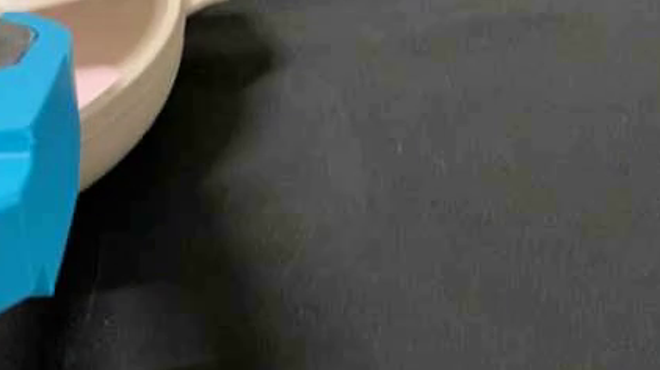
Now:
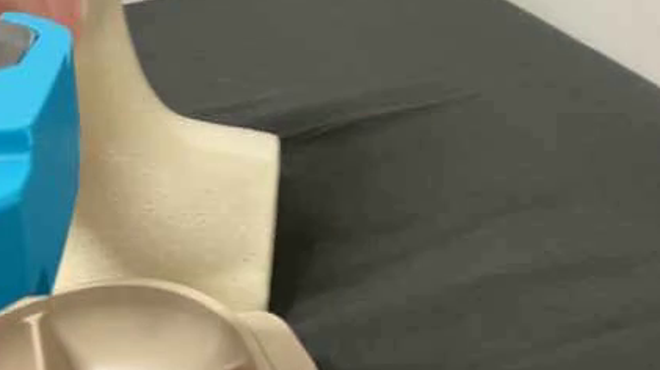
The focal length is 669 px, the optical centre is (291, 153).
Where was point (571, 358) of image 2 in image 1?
[503, 10]
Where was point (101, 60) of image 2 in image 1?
out of view
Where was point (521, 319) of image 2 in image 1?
out of view
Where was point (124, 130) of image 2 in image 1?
out of view
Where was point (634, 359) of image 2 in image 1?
[566, 12]
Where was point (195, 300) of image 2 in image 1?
out of view
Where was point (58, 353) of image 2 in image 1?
out of view
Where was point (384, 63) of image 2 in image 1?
out of view
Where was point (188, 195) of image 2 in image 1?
out of view
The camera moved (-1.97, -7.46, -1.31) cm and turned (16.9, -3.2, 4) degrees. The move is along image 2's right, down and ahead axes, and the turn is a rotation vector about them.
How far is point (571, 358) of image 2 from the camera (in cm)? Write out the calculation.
Same point in image 1: (503, 10)
Lens distortion: small
Without the rotation = (503, 10) rotated by (-16.9, 3.2, -4) degrees = (536, 193)
Shift in y = 193 - 358 = -165 px
Pixels from centre = 193 - 153 = 40 px
Depth = (focal length · move down - pixels from centre · move ahead) / shift = (669 · (-7.46) - 40 · (-1.31)) / (-165) = (-4990.74 - (-52.4)) / (-165) = -4938.34 / (-165) = 29.9 cm
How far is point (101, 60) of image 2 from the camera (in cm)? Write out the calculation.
Same point in image 1: out of view, so can't triangulate
Depth by eye ≈ 32.9 cm
